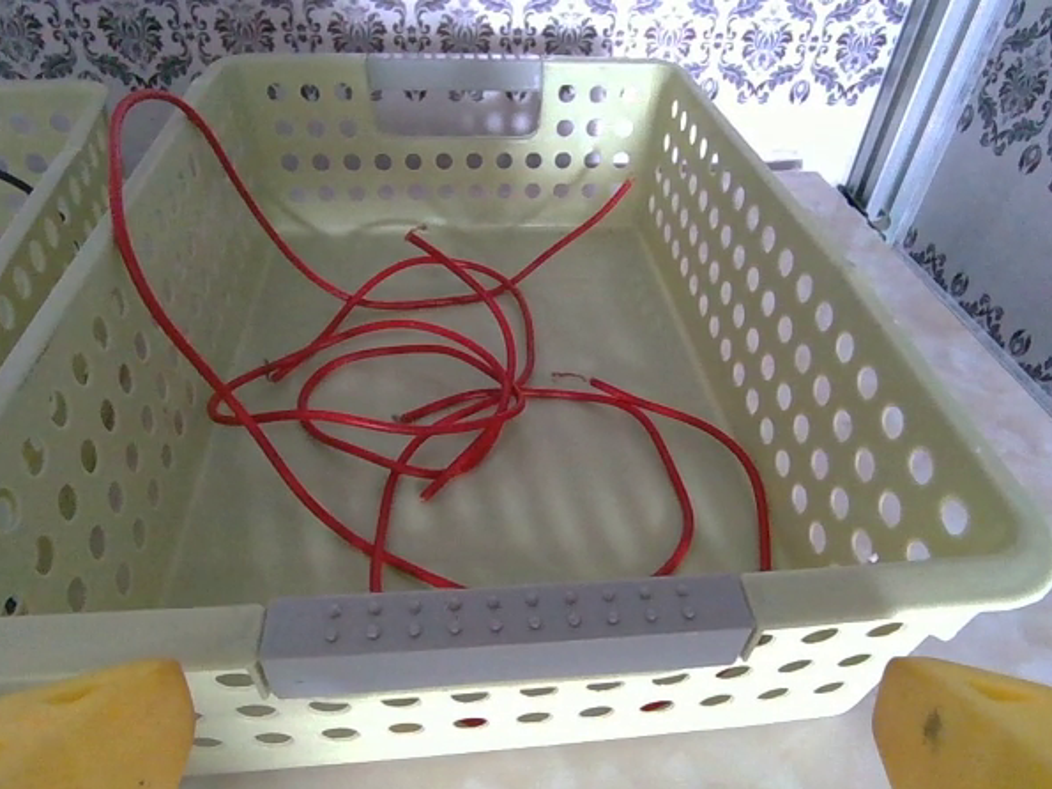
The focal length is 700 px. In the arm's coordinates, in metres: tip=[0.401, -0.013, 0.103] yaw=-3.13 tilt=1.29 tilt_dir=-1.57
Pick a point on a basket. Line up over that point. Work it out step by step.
Basket: pixel (133, 520)
Going straight down, the gripper lands: below the image
Offset right in the image ~ -0.110 m
Offset up in the image ~ 0.081 m
Image right, in the arm's axes = (cos(yaw), sin(yaw)) = (cos(-3.13), sin(-3.13)) = (-1.000, -0.012)
Image up, in the arm's axes = (-sin(yaw), cos(yaw)) = (0.012, -1.000)
Move = offset right * image right + offset up * image up = -0.110 * (-1.000, -0.012) + 0.081 * (0.012, -1.000) = (0.111, -0.080) m
New position = tip + move = (0.401, -0.013) + (0.111, -0.080) = (0.512, -0.093) m
Distance to move = sqrt(0.111**2 + (-0.080)**2) = 0.137 m
Lined up to begin with (within 0.02 m)? 0.137 >= 0.02, so no
